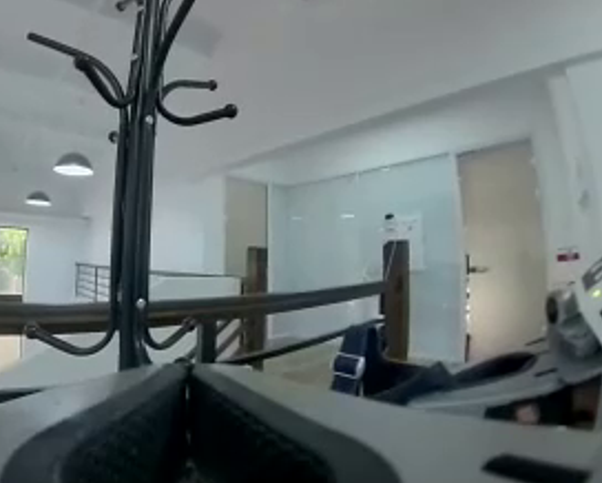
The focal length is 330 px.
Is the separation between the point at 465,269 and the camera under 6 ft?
No.
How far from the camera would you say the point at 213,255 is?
The depth is 13.4 ft.
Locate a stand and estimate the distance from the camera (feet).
136,140, 1.3 ft
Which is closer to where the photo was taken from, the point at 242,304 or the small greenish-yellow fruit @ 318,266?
I can't answer that: there isn't a small greenish-yellow fruit in the photo.
